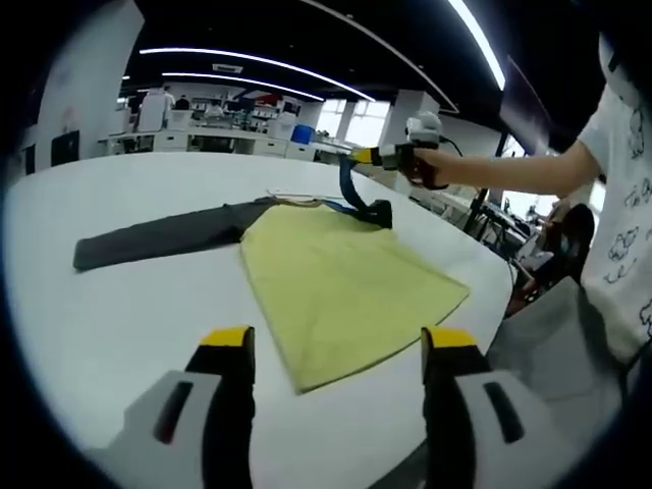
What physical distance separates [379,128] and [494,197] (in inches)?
210.81

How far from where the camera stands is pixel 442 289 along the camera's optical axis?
0.353 meters

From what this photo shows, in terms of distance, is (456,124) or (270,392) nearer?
(270,392)

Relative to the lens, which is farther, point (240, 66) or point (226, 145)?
point (240, 66)

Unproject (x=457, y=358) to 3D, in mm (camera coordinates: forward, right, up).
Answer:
(70, 52, -50)

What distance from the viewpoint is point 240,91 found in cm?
502.9

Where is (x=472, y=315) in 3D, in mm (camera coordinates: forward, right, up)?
(305, 240, -134)

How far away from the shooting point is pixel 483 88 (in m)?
2.528

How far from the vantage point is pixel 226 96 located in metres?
4.879

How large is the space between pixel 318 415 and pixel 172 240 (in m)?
0.299

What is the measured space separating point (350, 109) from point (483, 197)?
6343mm

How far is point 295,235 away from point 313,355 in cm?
23.1

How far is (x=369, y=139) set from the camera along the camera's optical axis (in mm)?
5683

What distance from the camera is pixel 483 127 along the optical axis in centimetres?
379.4

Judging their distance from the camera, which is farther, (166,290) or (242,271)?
(242,271)

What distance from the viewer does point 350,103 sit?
19.314 feet

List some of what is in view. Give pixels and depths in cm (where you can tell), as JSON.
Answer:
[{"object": "flat yellow garment", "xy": [341, 291], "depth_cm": 28.3}, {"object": "grey sleeve", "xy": [159, 237], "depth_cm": 25.1}, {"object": "smooth white table", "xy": [102, 316]}]

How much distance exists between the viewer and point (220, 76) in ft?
13.774
